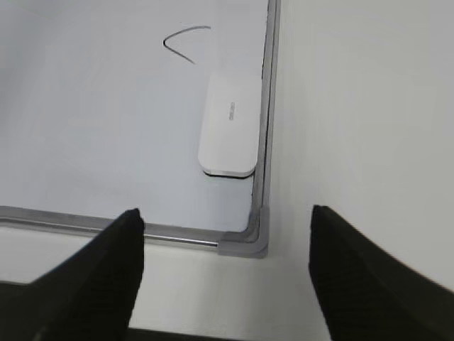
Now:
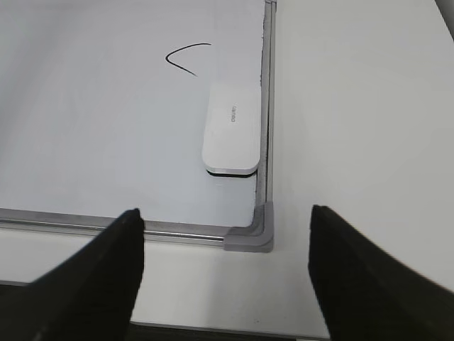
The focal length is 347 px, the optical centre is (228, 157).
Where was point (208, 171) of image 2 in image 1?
[203, 171]
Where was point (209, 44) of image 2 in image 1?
[209, 27]
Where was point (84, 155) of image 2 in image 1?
[77, 150]
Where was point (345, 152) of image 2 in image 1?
[346, 152]
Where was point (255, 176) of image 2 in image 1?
[252, 178]
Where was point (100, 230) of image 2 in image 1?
[94, 231]
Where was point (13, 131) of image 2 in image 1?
[4, 122]
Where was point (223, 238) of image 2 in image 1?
[217, 244]
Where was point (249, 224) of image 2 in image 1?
[244, 229]
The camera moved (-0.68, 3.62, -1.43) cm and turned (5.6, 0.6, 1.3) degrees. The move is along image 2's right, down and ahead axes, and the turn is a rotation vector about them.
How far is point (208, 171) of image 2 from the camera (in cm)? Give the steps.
Match in image 1: (203, 171)
Lens distortion: small
Without the rotation = (203, 171) rotated by (-5.6, -0.6, -1.3) degrees = (200, 206)
Shift in y = 206 - 171 = 35 px
Pixels from centre = 206 - 157 = 49 px
Depth = (focal length * move down - pixels from centre * move ahead) / shift = (347 * 3.62 - 49 * (-1.43)) / 35 = (1256.14 - (-70.07)) / 35 = 1326.21 / 35 = 37.9 cm
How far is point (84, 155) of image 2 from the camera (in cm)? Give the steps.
Match in image 1: (77, 150)
Lens distortion: small
Without the rotation = (77, 150) rotated by (-5.6, -0.6, -1.3) degrees = (72, 188)
Shift in y = 188 - 155 = 33 px
Pixels from centre = 188 - 157 = 31 px
Depth = (focal length * move down - pixels from centre * move ahead) / shift = (347 * 3.62 - 31 * (-1.43)) / 33 = (1256.14 - (-44.33)) / 33 = 1300.47 / 33 = 39.4 cm
